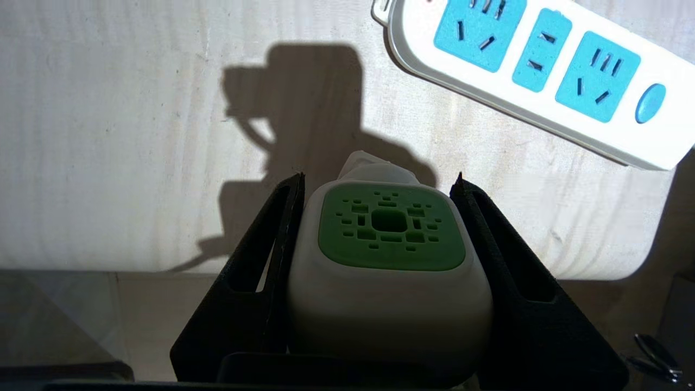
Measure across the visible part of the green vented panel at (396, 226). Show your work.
Actual size ≈ 3.4 cm
Edges: (319, 222), (458, 230)
Size in pixels = √((458 − 319)² + (230 − 222)²) = 139 px
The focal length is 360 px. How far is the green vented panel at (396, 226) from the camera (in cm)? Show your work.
Depth = focal length × actual size ÷ size in pixels = 360 × 3.4 ÷ 139 = 8.8 cm
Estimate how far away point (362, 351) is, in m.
0.073
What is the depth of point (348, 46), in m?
0.183
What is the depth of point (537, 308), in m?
0.075
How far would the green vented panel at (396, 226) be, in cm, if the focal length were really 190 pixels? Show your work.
Depth = focal length × actual size ÷ size in pixels = 190 × 3.4 ÷ 139 = 4.6 cm
